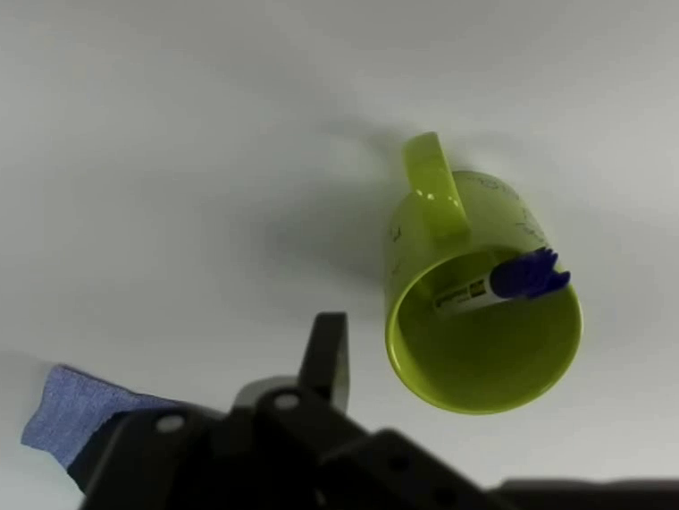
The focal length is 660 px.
[request] Please tell me the depth of the point at (203, 55) as seen from the camera.
a. 17.2 cm
b. 33.1 cm
c. 121.9 cm
d. 63.5 cm
[reply] b
[request] How far from the camera would you say the point at (15, 426) is?
a. 44.9 cm
b. 63.7 cm
c. 90.2 cm
[reply] a
[request] camera to the point at (305, 26) distance pls
a. 32.1 cm
b. 114.4 cm
c. 60.6 cm
[reply] a
[request] Estimate the real-world distance between the point at (309, 168) and the point at (495, 394).
a. 15.2 cm
b. 29.1 cm
[reply] a
[request] Please verify whether the lens is less than 20 cm from the point at (387, 228).
a. No
b. Yes
[reply] a
[request] what is distance of the point at (145, 87) to the camera
a. 34.0 cm
b. 51.3 cm
[reply] a
[request] Check: the point at (309, 168) nearer than 20 cm to camera?
a. Yes
b. No
[reply] b
